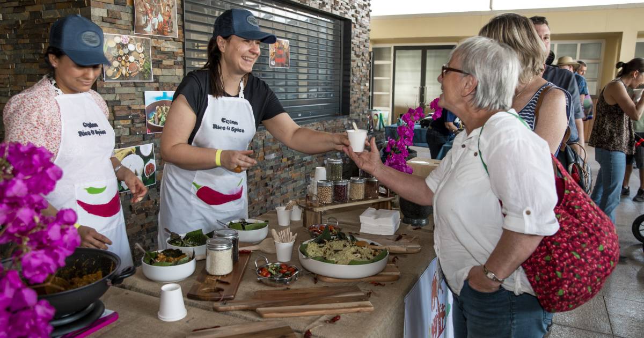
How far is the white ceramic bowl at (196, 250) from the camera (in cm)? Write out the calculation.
Edges: (166, 246), (205, 253)
Real size: about 16.6 cm
Size in the image = sqrt((205 - 166)^2 + (253 - 246)^2) = 40 px
Focal length: about 460 px
Depth = focal length * real size / size in the image = 460 * 16.6 / 40 = 190.9 cm
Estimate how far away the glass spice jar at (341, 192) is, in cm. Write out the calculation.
Edges: (341, 179), (340, 202)
Real size: about 12.9 cm
Size in the image = sqrt((341 - 340)^2 + (202 - 179)^2) = 23 px
Depth = focal length * real size / size in the image = 460 * 12.9 / 23 = 258.0 cm
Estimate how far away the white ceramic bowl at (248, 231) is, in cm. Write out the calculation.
Edges: (228, 226), (268, 226)
Real size: about 19.0 cm
Size in the image = 268 - 228 = 40 px
Depth = focal length * real size / size in the image = 460 * 19.0 / 40 = 218.5 cm
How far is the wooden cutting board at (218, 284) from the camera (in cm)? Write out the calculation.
Edges: (186, 294), (246, 267)
Real size: about 23.9 cm
Size in the image = sqrt((246 - 186)^2 + (294 - 267)^2) = 66 px
Depth = focal length * real size / size in the image = 460 * 23.9 / 66 = 166.6 cm
